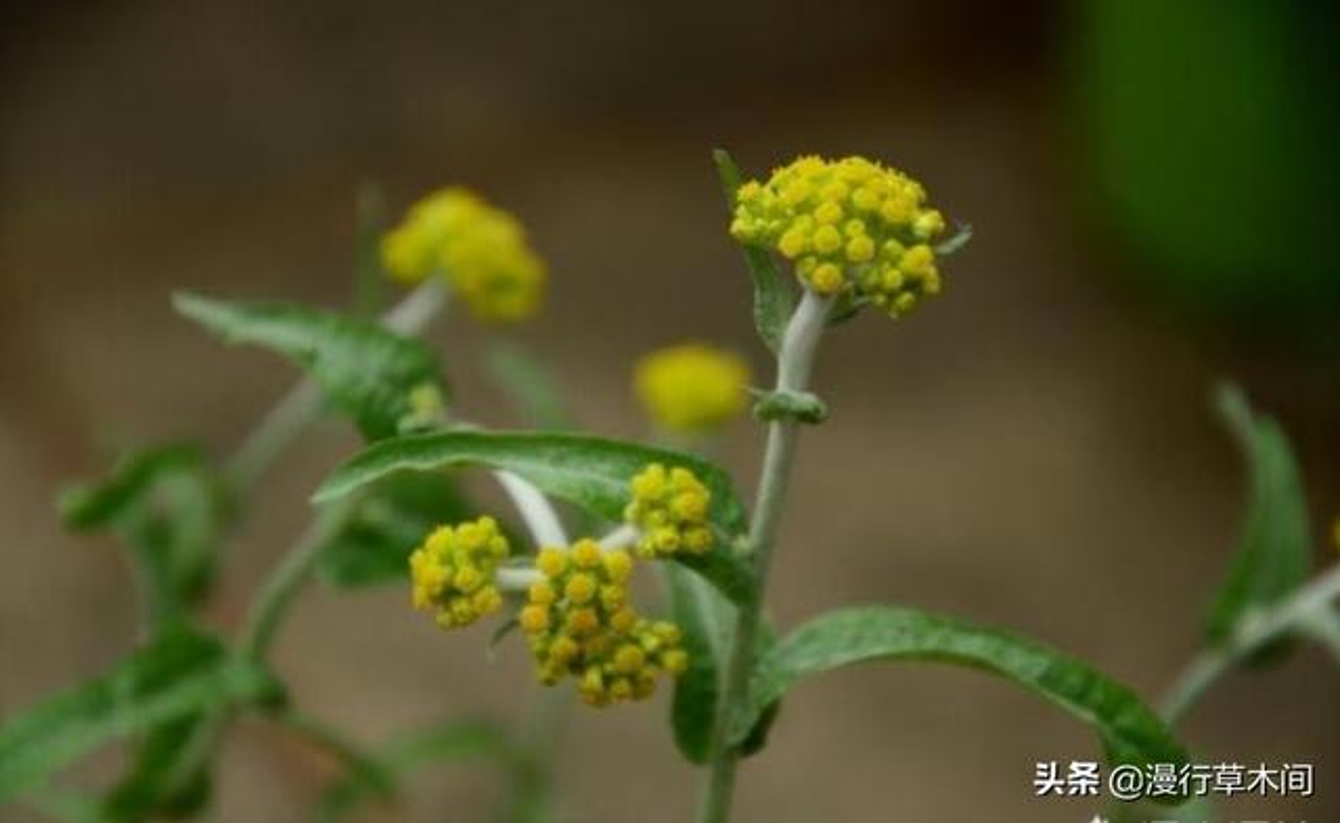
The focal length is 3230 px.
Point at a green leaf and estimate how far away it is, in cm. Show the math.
Pixel: (560, 478)
Edges: (367, 449), (744, 516)
Span in pixels = √((744 − 367)² + (516 − 449)²) = 383 px
Physical span ≈ 3.2 cm
Depth = focal length × physical span ÷ span in pixels = 3230 × 3.2 ÷ 383 = 27.0 cm
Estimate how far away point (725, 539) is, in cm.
26.7
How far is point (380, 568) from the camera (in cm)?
32.5
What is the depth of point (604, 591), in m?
0.26
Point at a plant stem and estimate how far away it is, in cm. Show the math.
Pixel: (310, 394)
Edges: (225, 476), (442, 281)
Span in pixels = √((442 − 225)² + (476 − 281)²) = 292 px
Physical span ≈ 3.2 cm
Depth = focal length × physical span ÷ span in pixels = 3230 × 3.2 ÷ 292 = 35.4 cm
